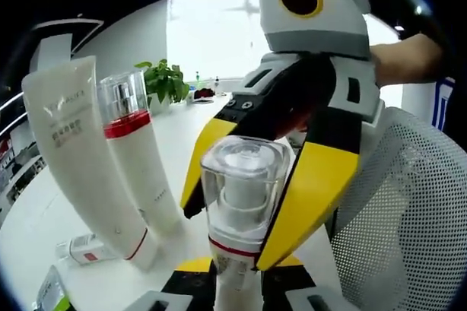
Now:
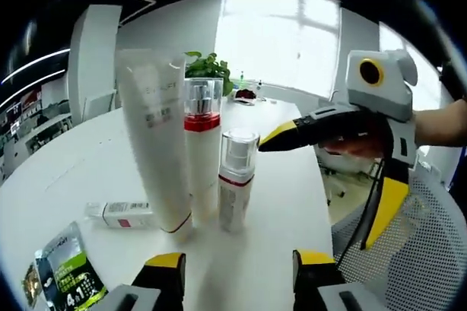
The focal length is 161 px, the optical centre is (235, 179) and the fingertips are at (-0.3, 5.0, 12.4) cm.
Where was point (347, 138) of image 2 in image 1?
[300, 106]
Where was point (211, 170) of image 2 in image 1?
[154, 178]
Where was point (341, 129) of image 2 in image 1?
[291, 95]
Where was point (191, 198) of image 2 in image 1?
[143, 214]
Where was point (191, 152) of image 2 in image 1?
[122, 162]
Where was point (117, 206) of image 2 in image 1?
[81, 239]
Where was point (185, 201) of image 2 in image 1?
[135, 220]
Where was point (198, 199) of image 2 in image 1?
[151, 214]
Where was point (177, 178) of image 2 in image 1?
[112, 197]
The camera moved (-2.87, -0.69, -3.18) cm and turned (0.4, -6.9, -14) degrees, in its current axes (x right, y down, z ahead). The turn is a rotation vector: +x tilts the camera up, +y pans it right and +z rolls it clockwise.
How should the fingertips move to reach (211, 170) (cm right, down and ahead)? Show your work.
Same point in image 1: (154, 178)
Lens distortion: too large to triangulate
Estimated depth: about 17.4 cm
Right of the camera = (x - centre x) * depth / focal length = (211 - 235) * 17.4 / 161 = -2.6 cm
Down from the camera = (y - centre y) * depth / focal length = (170 - 179) * 17.4 / 161 = -1.0 cm
Offset = (right, down, depth) - fingertips = (-2.6, -1.0, 17.4) - (-0.3, 5.0, 12.4) = (-2.3, -6.0, 5.0) cm
Would closing now pinch that exact spot? no
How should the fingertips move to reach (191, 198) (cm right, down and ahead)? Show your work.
Same point in image 1: (143, 214)
Lens distortion: too large to triangulate
Estimated depth: about 18.3 cm
Right of the camera: about -5.2 cm
Down from the camera: about 2.3 cm
Offset = (right, down, depth) - fingertips = (-5.2, 2.3, 18.3) - (-0.3, 5.0, 12.4) = (-4.9, -2.7, 5.9) cm
Would closing now pinch that exact spot? no
